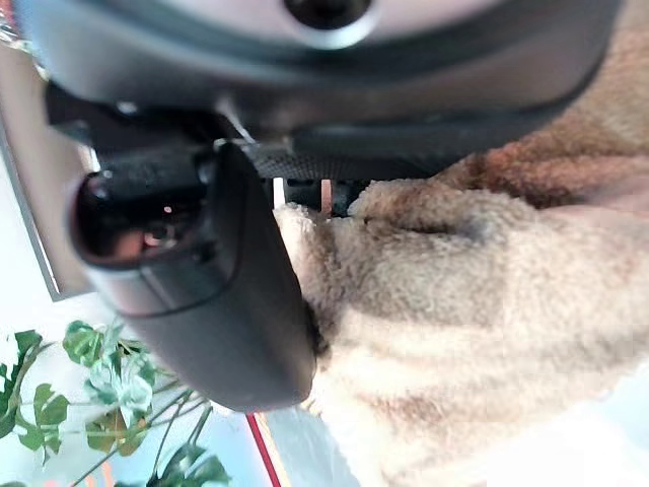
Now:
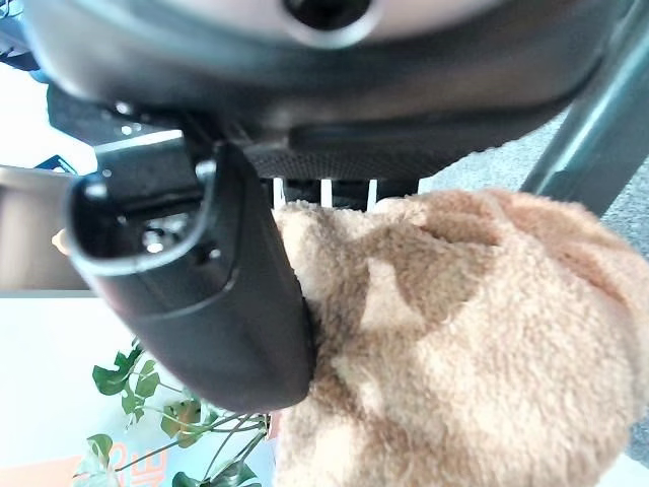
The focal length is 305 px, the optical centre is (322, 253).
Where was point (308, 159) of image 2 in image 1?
on the gripper
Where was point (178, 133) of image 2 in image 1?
moved
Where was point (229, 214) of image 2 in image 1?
on the gripper
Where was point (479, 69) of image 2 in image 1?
on the gripper
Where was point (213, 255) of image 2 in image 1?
moved
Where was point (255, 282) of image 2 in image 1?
on the gripper
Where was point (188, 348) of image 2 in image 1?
on the gripper
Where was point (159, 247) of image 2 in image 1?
moved
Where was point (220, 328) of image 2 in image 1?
on the gripper
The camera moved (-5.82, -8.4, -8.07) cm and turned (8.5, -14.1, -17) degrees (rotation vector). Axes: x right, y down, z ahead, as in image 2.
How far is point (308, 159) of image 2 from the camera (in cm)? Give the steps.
Match in image 1: it moves with the camera, so can't triangulate
Depth: about 7.4 cm
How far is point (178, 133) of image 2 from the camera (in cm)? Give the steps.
Match in image 1: it moved, so can't triangulate
Depth: about 5.1 cm
